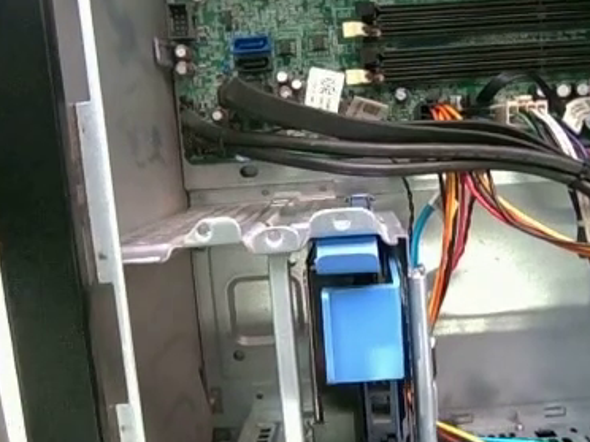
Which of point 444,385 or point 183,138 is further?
point 444,385

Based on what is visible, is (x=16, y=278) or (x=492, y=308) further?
(x=492, y=308)

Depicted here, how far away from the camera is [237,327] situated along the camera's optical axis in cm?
33.1

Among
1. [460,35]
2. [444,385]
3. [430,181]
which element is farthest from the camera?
[444,385]

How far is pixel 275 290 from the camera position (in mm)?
173

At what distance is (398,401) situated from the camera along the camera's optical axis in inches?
6.96

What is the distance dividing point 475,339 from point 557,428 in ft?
0.208

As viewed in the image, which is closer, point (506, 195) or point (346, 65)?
point (346, 65)

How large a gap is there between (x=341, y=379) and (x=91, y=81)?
0.099 meters

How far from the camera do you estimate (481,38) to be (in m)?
0.286

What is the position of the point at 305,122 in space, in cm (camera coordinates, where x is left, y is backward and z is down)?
(-0.4, -23.2, -3.6)

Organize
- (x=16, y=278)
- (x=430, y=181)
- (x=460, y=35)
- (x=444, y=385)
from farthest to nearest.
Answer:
(x=444, y=385) > (x=430, y=181) > (x=460, y=35) > (x=16, y=278)

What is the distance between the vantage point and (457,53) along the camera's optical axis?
11.23 inches

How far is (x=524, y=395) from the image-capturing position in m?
0.326

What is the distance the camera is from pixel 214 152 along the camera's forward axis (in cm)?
30.4

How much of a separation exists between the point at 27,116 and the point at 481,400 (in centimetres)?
26.9

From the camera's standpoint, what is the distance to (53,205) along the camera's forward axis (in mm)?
154

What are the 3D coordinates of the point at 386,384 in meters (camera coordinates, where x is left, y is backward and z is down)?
(-0.026, -0.174, 0.046)

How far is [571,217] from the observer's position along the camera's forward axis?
0.314 meters

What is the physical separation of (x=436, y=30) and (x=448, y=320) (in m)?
0.147

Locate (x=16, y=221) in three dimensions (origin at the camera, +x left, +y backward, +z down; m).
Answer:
(0.065, -0.155, 0.000)

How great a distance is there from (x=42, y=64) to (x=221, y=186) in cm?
17.1

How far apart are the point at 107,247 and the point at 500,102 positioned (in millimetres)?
198
